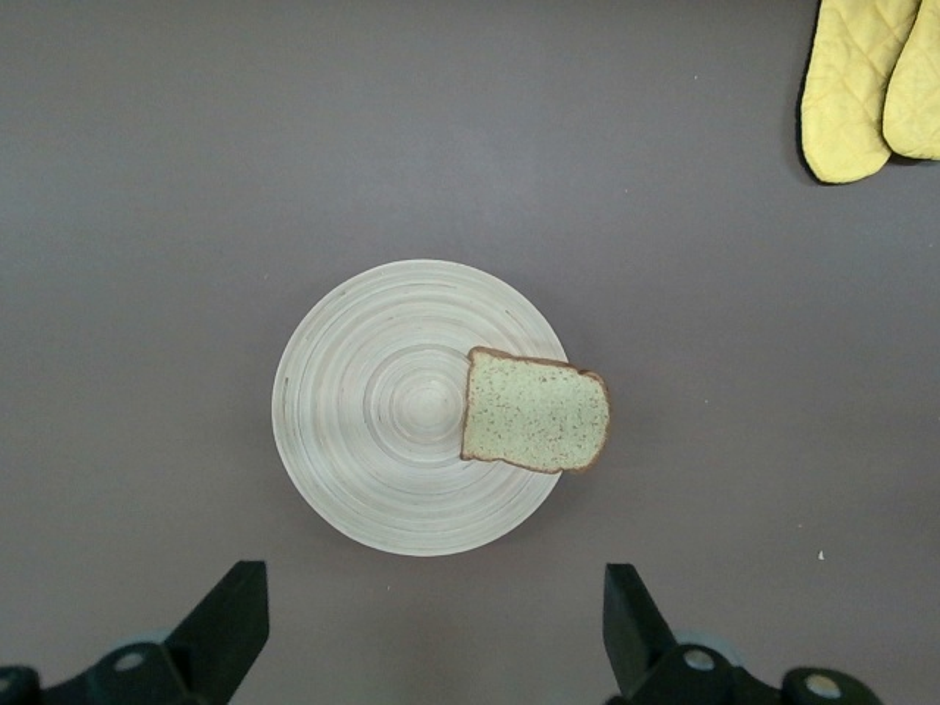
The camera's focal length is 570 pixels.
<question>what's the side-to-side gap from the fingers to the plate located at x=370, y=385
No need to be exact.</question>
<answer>10 cm left</answer>
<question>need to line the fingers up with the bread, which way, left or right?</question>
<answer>Right</answer>
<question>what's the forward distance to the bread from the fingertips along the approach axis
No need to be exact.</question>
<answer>Approx. 38 cm</answer>
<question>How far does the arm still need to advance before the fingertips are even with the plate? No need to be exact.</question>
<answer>Approx. 42 cm</answer>
